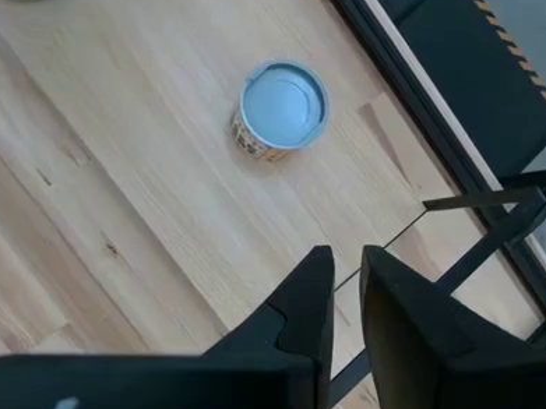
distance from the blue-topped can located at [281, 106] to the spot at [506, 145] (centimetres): 132.6
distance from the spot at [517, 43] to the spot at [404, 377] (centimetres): 173.5
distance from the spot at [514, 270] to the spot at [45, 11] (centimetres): 49.0
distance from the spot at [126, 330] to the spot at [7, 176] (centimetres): 15.5
